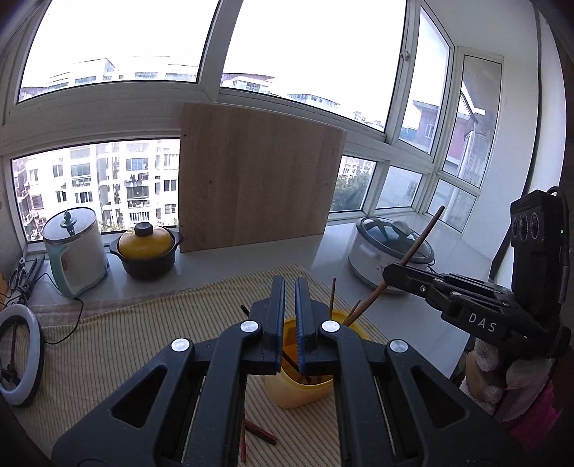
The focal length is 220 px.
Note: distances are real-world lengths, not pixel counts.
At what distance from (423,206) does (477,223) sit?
1.729ft

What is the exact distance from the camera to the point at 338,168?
31.50 inches

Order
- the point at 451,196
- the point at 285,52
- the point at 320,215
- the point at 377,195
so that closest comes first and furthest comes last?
the point at 285,52
the point at 320,215
the point at 377,195
the point at 451,196

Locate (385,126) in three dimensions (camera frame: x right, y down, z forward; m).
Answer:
(0.522, -0.532, 1.016)

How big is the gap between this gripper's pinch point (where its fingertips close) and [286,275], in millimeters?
479

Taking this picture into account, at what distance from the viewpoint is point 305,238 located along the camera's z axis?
83.9 centimetres

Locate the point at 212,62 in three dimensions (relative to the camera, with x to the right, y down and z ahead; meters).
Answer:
(-0.195, -0.428, 0.436)

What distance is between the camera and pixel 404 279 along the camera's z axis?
156mm

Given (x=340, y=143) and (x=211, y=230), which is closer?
(x=211, y=230)

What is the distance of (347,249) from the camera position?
835mm

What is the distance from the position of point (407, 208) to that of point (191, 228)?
1.606 meters

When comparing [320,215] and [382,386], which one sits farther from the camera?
[320,215]

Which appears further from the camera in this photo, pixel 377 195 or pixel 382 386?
pixel 377 195

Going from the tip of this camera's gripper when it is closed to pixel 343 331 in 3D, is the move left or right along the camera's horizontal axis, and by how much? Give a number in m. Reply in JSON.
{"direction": "right", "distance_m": 0.022}

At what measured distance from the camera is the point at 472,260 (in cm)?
101.5

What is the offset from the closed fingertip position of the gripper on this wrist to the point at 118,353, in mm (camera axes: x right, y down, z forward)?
(-315, 202, 138)

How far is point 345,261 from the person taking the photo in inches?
29.53

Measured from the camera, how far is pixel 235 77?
0.538 meters

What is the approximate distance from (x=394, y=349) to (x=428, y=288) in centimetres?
9.9

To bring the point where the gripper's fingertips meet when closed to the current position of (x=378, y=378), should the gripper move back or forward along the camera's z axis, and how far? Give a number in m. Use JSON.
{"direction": "back", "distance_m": 0.067}

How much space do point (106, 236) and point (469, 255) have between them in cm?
185.6

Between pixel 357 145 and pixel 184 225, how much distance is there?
0.726 metres

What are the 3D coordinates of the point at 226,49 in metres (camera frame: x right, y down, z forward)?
(-0.164, -0.474, 0.435)

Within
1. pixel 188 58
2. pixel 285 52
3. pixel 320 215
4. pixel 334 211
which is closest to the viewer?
pixel 188 58

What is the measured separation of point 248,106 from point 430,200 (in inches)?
66.41

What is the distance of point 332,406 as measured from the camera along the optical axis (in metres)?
0.288

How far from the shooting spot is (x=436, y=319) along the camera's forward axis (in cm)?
53.7
